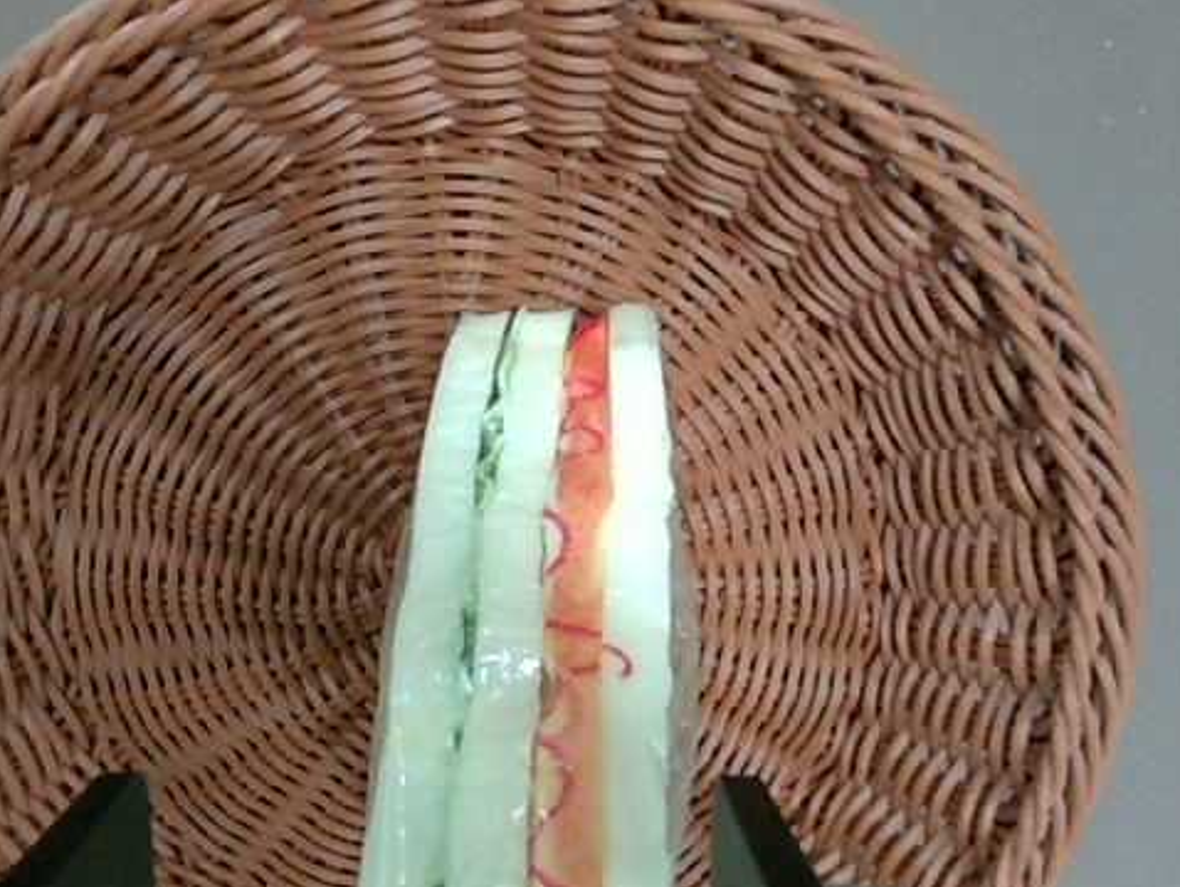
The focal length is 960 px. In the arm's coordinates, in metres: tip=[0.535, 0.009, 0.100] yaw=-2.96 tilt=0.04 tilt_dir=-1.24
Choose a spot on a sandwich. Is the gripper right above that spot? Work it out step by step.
Sandwich: at (529, 717)
Spot straight below the gripper: (439, 789)
Error right in the image ≈ 0.016 m
Error up in the image ≈ 0.013 m
Image right, in the arm's axes = (cos(yaw), sin(yaw)) = (cos(-2.96), sin(-2.96)) = (-0.984, -0.181)
Image up, in the arm's axes = (-sin(yaw), cos(yaw)) = (0.181, -0.984)
Move = error right × image right + error up × image up = 0.016 × (-0.984, -0.181) + 0.013 × (0.181, -0.984) = (-0.013, -0.016) m
Goal = tip + move = (0.535, 0.009) + (-0.013, -0.016) = (0.522, -0.007) m
Distance to move = √((-0.013)² + (-0.016)²) = 0.021 m
Lined up (within 0.02 m)? 0.021 ≥ 0.02, so no
